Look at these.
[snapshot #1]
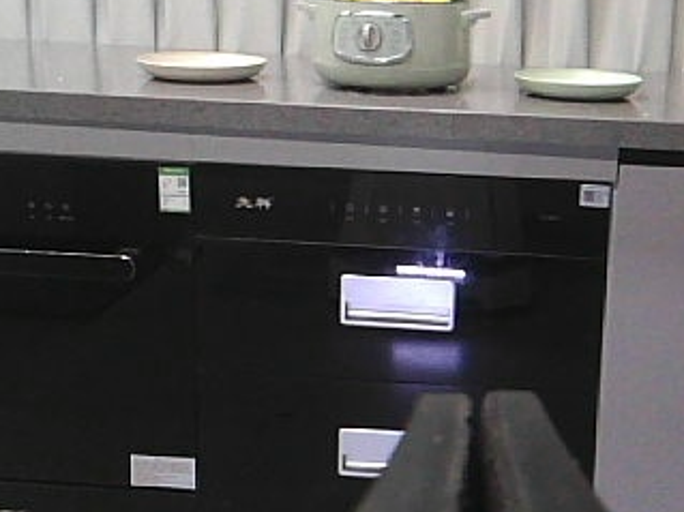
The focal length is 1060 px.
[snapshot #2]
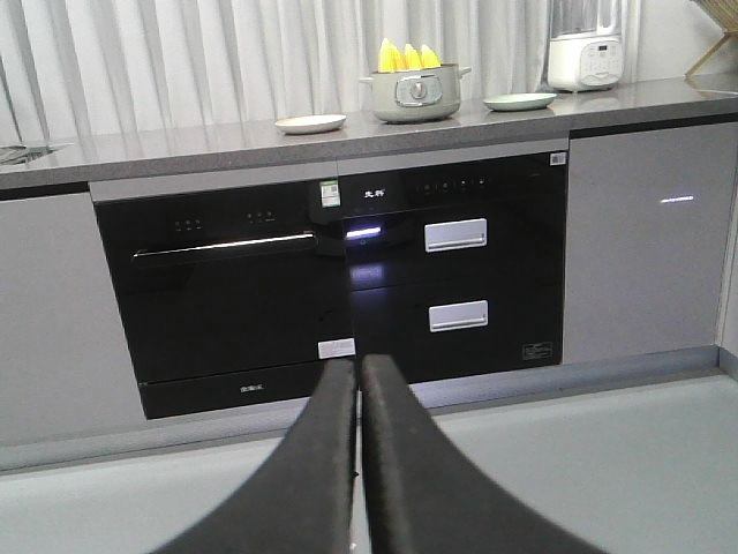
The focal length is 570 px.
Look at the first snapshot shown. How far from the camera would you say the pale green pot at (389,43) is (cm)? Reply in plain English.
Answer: Looks like 152 cm.
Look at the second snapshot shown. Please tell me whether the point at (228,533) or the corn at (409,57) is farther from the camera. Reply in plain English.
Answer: the corn at (409,57)
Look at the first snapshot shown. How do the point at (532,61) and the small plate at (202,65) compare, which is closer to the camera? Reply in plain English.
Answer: That would be the small plate at (202,65).
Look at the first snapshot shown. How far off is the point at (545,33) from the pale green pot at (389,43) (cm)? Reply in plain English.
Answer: Around 59 cm, point to point.
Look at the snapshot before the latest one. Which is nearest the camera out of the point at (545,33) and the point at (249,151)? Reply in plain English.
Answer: The point at (249,151) sits closer.
